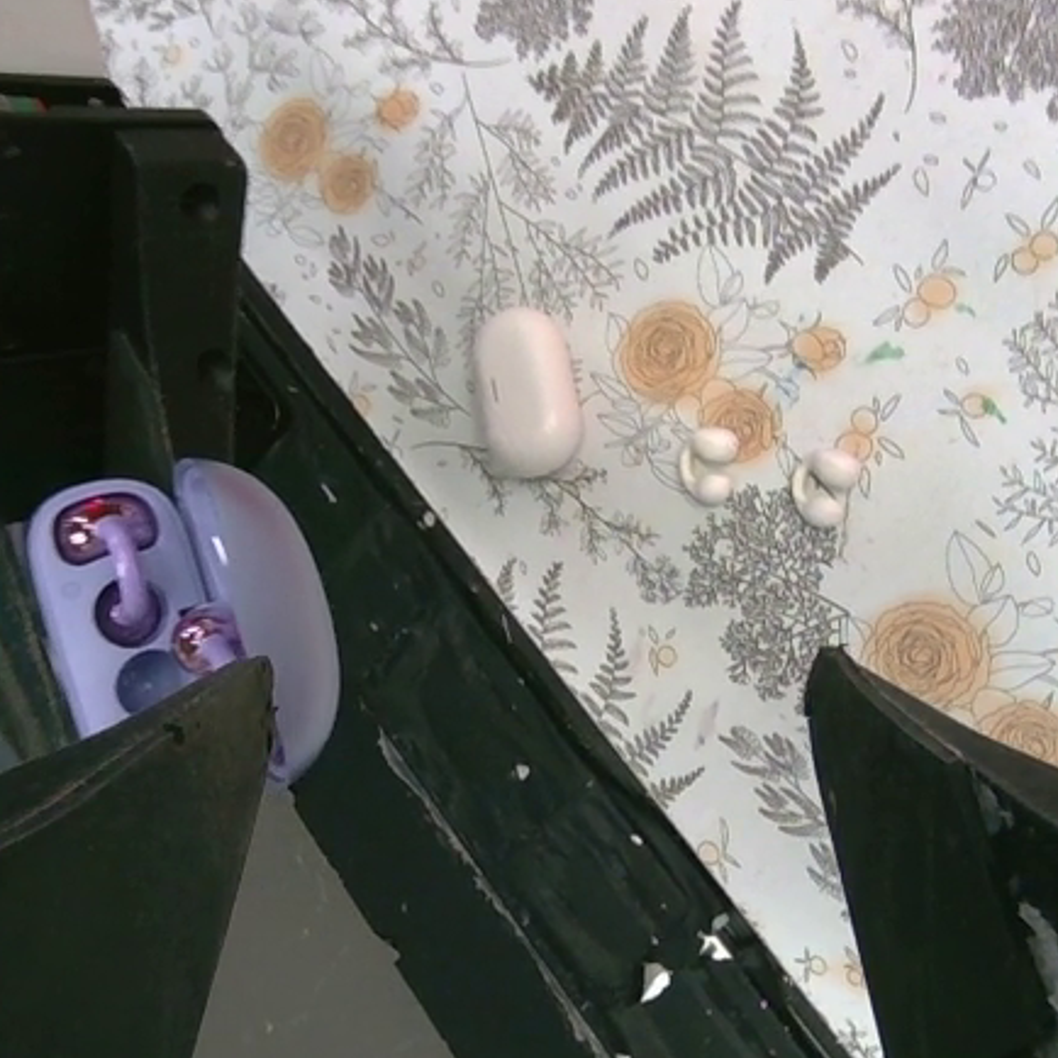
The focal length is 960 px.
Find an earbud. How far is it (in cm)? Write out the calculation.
Position in the image: (708, 454)
Opposite edges: (701, 502), (711, 427)
Apparent size = √((711 - 701)² + (502 - 427)²) = 76 px
True size ≈ 2.8 cm
Depth = focal length · true size / apparent size = 960 · 2.8 / 76 = 35.4 cm
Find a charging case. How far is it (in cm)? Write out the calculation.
Position in the image: (252, 552)
Opposite edges: (220, 463), (321, 746)
Apparent size = √((321 - 220)² + (746 - 463)²) = 300 px
True size ≈ 5.4 cm
Depth = focal length · true size / apparent size = 960 · 5.4 / 300 = 17.3 cm
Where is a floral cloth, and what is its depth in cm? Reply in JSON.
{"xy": [973, 227], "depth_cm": 33.3}
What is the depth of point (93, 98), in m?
0.177
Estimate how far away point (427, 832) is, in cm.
39.3
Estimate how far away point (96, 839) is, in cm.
9.2
